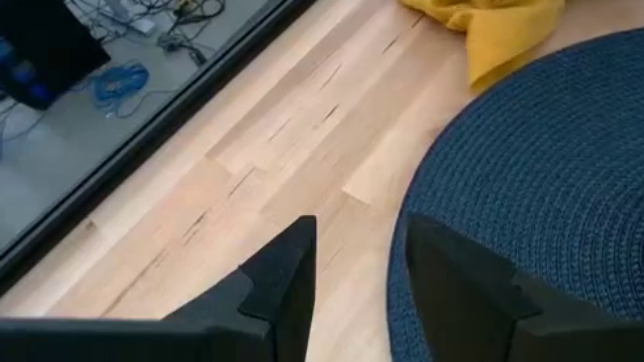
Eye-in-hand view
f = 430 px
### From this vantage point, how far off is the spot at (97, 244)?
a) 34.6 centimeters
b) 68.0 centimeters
a

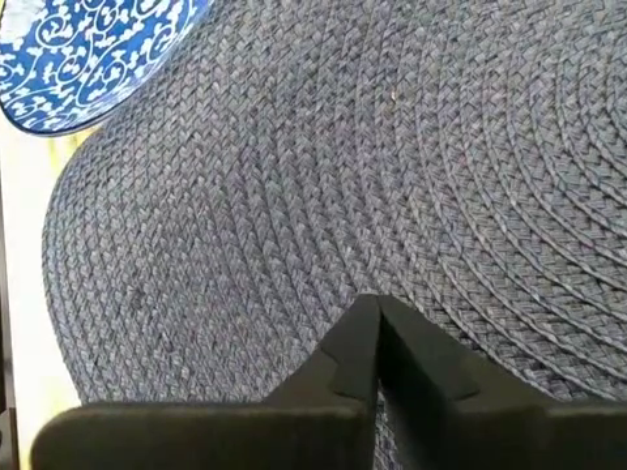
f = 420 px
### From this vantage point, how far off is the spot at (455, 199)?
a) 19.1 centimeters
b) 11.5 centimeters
b

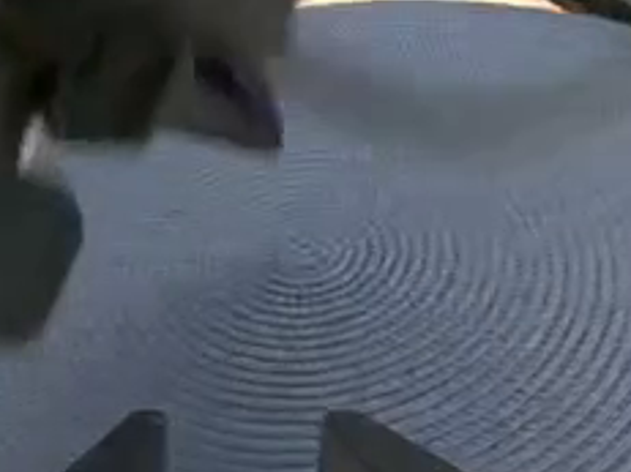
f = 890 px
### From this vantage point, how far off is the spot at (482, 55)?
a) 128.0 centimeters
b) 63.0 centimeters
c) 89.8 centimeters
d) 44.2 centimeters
d

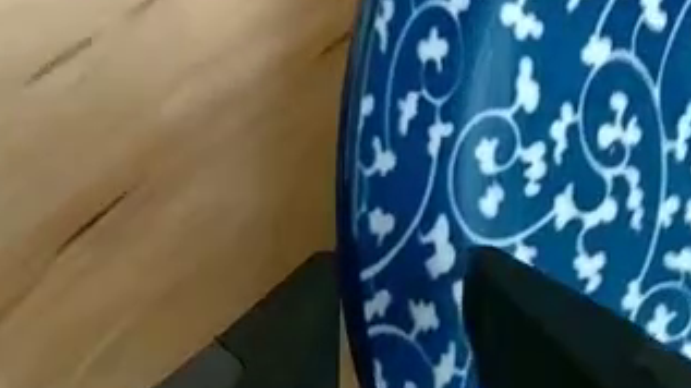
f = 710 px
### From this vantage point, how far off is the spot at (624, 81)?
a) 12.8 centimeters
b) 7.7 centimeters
a

